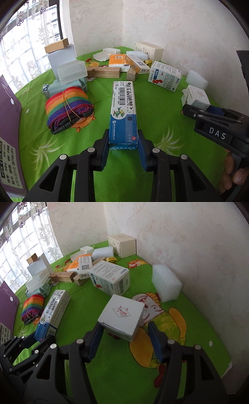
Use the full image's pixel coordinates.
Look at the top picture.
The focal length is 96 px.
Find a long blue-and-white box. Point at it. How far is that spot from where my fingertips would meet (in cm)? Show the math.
Where the fingertips would meet: at (122, 132), depth ≈ 13.1 cm
Long blue-and-white box: at (123, 112), depth ≈ 12.3 cm
Forward = object depth - fingertip depth = 12.3 - 13.1 = -0.8 cm
Right of the fingertips ≈ 0.1 cm
Down from the fingertips ≈ -2.9 cm
Distance = √(forward² + right² + down²) = √((-0.8)² + 0.1² + (-2.9)²) = 3.0 cm
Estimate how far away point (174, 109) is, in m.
0.159
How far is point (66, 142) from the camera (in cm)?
11.6
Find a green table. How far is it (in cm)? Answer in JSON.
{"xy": [155, 101], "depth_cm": 17.1}
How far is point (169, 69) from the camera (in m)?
0.176
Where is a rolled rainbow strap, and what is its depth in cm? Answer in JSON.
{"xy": [67, 105], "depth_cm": 11.6}
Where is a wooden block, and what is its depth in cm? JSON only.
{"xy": [56, 45], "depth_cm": 13.4}
